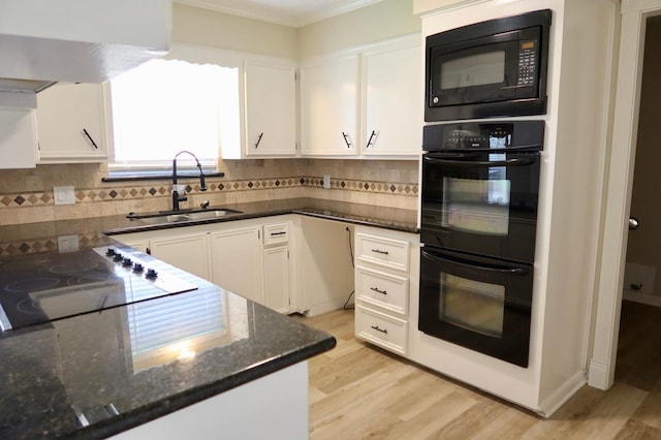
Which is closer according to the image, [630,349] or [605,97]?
[605,97]

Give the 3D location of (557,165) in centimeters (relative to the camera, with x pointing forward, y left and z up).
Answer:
(216, -106, 25)

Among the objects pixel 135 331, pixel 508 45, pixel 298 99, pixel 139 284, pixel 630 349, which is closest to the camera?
pixel 135 331

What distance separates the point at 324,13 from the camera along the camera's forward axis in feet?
11.9

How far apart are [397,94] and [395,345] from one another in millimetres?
1645

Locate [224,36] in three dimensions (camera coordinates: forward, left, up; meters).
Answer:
(3.50, 0.80, 1.38)

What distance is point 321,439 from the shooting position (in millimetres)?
2215

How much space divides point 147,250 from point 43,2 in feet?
7.67

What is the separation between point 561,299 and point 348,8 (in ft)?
8.19

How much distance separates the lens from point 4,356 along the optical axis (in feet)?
3.45

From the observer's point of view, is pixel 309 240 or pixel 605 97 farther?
pixel 309 240

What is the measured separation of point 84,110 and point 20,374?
7.39 ft

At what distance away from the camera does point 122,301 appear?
1.40 meters

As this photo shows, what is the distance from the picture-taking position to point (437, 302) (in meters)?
2.66

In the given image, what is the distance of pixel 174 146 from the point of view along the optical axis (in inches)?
139

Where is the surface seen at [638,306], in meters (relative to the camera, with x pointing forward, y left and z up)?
(3.95, -2.63, -0.73)

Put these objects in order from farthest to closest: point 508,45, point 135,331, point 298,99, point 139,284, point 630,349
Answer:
point 298,99
point 630,349
point 508,45
point 139,284
point 135,331

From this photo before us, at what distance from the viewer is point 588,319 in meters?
2.65

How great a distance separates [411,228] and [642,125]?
2.61 meters

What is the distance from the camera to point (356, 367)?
2926 millimetres

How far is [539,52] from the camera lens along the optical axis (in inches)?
82.7

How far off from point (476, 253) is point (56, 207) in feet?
8.65

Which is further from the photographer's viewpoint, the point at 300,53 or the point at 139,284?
the point at 300,53
